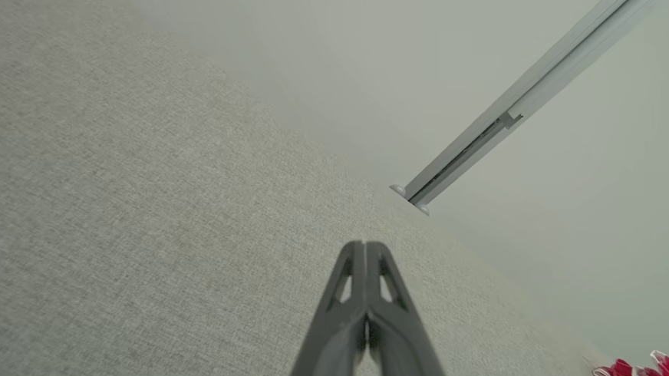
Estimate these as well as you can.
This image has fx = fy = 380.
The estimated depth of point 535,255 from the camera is 833 millimeters.
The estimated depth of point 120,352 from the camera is 158 millimeters.
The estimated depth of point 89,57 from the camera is 284 millimeters.
